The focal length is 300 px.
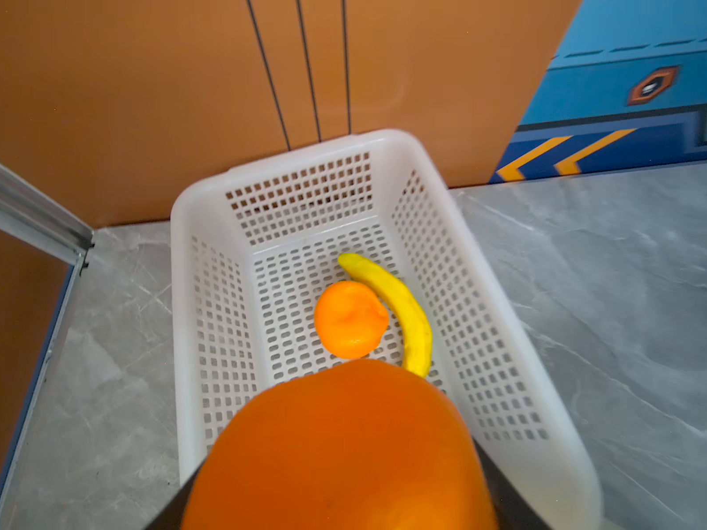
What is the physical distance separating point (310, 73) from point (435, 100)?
5.28 inches

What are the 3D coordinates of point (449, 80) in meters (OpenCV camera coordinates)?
(0.097, -0.176, 0.300)

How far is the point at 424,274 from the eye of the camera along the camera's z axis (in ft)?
1.10

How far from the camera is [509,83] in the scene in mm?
310

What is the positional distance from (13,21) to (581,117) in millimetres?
552

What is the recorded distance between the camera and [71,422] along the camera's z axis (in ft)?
1.04

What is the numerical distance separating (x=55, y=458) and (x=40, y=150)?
0.31 meters

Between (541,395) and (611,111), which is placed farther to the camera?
(611,111)

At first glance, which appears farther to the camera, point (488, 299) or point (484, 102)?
point (484, 102)

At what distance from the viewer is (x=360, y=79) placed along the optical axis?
28.9 centimetres

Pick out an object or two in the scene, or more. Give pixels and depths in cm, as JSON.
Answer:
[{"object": "white basket", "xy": [392, 141], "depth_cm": 32.5}]

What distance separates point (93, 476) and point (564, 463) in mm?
420

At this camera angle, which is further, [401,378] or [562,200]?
[562,200]

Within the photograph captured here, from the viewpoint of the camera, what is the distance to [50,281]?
15.41 inches

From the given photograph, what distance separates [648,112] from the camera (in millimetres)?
366

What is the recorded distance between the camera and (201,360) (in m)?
0.25

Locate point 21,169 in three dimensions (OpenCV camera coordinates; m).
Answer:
(-0.381, -0.103, 0.333)

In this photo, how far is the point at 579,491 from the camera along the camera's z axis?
19.7cm
